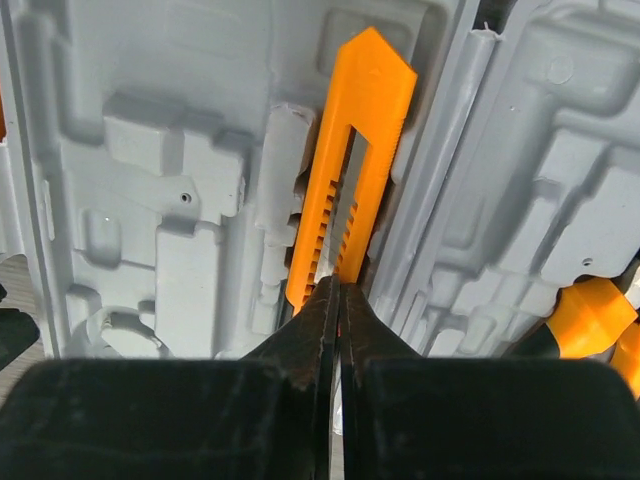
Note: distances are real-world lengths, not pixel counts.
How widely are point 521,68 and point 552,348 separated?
0.329 ft

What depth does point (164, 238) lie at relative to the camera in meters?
0.155

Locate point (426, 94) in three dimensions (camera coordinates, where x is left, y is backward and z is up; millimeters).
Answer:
(-30, -120, 41)

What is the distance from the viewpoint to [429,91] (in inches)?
4.66

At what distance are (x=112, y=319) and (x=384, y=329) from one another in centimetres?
13.7

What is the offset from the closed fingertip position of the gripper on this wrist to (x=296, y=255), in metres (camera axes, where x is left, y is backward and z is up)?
(0.014, -0.001, 0.012)

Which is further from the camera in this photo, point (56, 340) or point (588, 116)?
point (56, 340)

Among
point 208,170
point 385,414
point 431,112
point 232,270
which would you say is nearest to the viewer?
point 385,414

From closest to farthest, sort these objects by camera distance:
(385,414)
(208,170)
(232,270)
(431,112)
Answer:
(385,414) → (431,112) → (208,170) → (232,270)

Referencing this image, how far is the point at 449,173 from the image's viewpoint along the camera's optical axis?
12.6cm

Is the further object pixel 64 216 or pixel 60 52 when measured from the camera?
pixel 64 216

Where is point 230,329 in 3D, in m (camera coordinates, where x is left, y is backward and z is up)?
(0.037, -0.183, -0.037)

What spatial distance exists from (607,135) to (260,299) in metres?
0.134

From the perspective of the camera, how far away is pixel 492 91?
0.113 m

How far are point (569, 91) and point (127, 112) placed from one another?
135mm

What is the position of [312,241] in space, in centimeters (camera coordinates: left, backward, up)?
(0.2, -14.5, 0.0)

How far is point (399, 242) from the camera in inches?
5.46

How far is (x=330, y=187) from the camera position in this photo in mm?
134

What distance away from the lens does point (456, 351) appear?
0.577ft

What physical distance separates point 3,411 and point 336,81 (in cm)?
10.4

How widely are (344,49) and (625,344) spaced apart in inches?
5.80

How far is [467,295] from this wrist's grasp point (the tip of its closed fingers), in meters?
0.050

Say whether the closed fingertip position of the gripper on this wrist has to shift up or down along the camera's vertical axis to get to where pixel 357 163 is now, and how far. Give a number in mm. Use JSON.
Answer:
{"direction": "up", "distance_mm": 41}

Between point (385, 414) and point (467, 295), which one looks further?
point (467, 295)

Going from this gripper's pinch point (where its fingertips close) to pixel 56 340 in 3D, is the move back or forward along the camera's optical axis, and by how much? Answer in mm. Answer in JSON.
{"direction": "forward", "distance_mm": 32}

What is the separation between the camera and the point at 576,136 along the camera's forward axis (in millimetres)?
126

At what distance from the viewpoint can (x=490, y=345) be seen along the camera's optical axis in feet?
0.576
